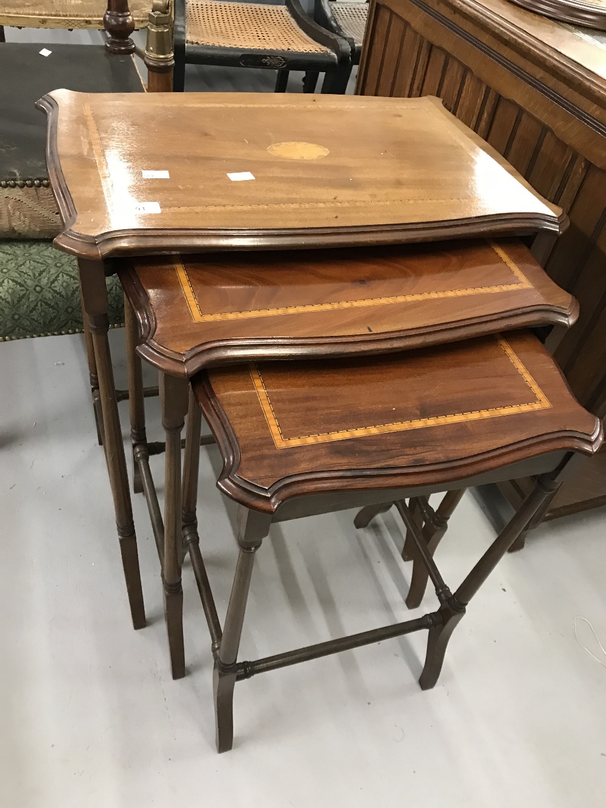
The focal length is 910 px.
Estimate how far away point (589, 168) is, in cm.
130.5
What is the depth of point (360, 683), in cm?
152.5
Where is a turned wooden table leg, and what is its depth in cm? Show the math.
Position in the image: (113, 431)
Opposite edges: (91, 262), (139, 628)
Size in the image = √((139 - 91)² + (628 - 262)²) = 369 px
Actual size ≈ 51.0 cm
Depth = focal length · actual size / size in the image = 910 · 51.0 / 369 = 125.8 cm
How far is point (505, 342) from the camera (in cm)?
117.0
